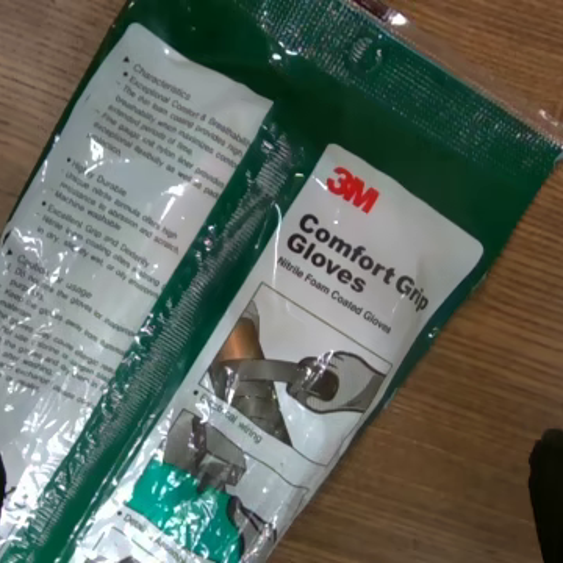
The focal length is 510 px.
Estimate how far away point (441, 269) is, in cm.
15.8
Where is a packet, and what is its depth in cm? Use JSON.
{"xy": [285, 185], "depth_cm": 15.3}
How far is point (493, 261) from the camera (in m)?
0.164
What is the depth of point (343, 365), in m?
0.157
